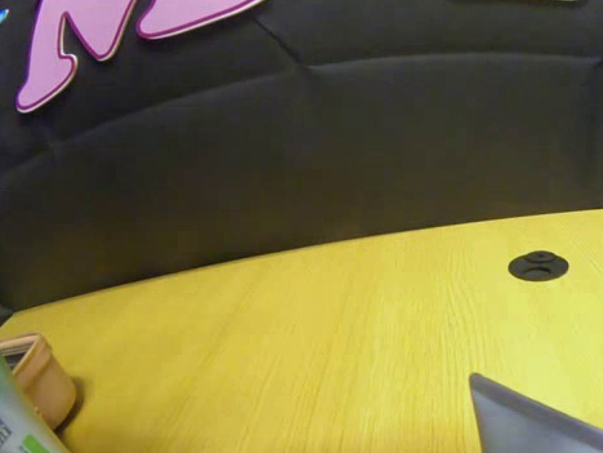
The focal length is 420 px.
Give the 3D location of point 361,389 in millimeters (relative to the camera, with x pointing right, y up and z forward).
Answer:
(34, -117, 246)

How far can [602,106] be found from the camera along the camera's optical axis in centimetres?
35.1

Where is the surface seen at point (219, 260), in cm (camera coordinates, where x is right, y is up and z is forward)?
(-11.1, -4.5, 54.7)

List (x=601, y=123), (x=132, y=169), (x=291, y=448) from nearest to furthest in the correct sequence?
(x=291, y=448) → (x=601, y=123) → (x=132, y=169)

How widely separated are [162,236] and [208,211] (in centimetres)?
8.3

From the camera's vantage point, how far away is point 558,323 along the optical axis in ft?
0.79

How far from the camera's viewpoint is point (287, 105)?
0.42 metres

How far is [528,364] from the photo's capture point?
21.3cm

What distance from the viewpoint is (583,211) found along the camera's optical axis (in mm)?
412

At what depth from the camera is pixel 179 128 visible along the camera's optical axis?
1.471 feet

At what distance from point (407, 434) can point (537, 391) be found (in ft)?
0.27

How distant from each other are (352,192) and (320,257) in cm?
8.9

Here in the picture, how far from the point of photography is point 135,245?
0.55m

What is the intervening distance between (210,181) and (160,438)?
1.023ft

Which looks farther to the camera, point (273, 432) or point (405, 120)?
point (405, 120)

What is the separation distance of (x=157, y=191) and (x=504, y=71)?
413 mm

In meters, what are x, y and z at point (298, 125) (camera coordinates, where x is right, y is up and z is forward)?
(-0.011, 0.120, 0.432)

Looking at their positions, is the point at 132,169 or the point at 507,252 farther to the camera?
the point at 132,169

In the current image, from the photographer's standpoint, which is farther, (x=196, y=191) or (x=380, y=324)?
(x=196, y=191)

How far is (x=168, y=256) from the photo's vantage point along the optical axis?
551mm

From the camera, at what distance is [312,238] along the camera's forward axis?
0.51m

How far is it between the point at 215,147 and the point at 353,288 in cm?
23.7

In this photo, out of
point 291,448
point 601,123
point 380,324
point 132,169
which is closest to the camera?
point 291,448
